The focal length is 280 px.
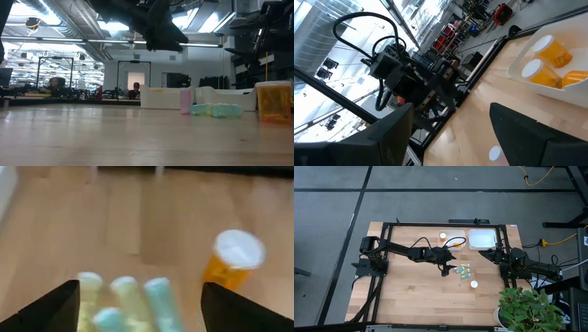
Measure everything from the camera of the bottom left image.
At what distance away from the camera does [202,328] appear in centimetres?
28.6

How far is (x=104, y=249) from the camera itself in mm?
335

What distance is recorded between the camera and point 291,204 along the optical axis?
1.467 ft

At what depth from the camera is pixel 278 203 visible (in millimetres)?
445

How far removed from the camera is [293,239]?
0.39 m

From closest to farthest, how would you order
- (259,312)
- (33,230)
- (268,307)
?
(259,312) < (268,307) < (33,230)

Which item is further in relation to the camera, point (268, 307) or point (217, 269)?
point (268, 307)

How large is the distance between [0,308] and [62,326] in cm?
22.4

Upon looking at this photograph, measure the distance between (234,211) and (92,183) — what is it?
21.4 centimetres

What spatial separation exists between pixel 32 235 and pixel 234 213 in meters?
0.28

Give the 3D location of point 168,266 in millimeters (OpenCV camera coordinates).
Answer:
(25, 21, 332)

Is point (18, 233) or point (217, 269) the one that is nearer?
point (217, 269)

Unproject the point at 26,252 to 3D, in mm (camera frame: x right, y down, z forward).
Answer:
(-144, 4, 316)

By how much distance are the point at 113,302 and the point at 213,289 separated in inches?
8.03

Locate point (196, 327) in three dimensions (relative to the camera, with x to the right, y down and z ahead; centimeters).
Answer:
(4.9, 7.9, 28.6)

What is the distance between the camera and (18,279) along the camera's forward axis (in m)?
0.29

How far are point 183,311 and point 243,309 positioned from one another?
0.22m

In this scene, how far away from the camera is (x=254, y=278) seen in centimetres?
33.8

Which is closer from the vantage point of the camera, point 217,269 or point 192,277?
point 217,269

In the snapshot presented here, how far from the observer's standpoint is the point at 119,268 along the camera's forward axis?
320 millimetres

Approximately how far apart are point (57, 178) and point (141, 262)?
0.20 m

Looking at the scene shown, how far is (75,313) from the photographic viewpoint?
0.10 m

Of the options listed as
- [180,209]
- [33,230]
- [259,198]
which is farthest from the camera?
[259,198]
